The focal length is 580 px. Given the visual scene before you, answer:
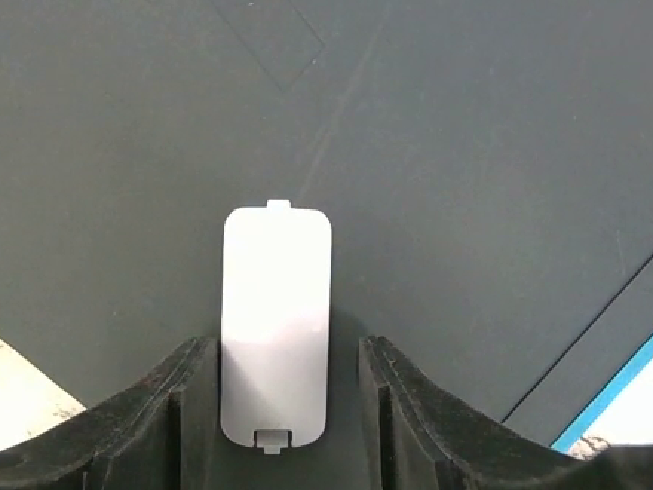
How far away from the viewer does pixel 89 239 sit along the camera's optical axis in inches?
5.88

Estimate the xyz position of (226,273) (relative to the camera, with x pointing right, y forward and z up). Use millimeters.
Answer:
(-25, 145, -7)

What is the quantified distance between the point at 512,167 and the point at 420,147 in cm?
2.5

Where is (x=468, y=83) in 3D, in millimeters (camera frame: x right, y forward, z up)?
(37, 155, 42)

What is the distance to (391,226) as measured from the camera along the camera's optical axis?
15.5 centimetres

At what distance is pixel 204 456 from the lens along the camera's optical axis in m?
0.122

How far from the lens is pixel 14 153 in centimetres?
14.7

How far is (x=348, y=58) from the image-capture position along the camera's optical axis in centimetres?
15.2

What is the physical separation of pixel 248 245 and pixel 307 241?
1.5 centimetres

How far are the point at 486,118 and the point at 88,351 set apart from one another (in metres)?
0.121

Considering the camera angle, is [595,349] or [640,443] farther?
[640,443]

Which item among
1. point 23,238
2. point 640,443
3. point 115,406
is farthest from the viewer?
point 640,443

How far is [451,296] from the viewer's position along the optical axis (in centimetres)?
15.7

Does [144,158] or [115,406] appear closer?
[115,406]

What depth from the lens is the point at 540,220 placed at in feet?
0.519

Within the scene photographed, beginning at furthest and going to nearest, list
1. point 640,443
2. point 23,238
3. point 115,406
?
point 640,443
point 23,238
point 115,406

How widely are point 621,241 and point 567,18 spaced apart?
6.1 centimetres

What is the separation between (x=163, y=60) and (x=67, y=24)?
25 millimetres

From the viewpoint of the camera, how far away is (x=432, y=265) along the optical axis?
156 millimetres

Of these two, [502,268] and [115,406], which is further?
[502,268]

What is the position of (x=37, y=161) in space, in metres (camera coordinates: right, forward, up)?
(-0.074, 0.147, 0.021)

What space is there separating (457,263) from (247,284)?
0.185 feet

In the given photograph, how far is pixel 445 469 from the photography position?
6.5 cm
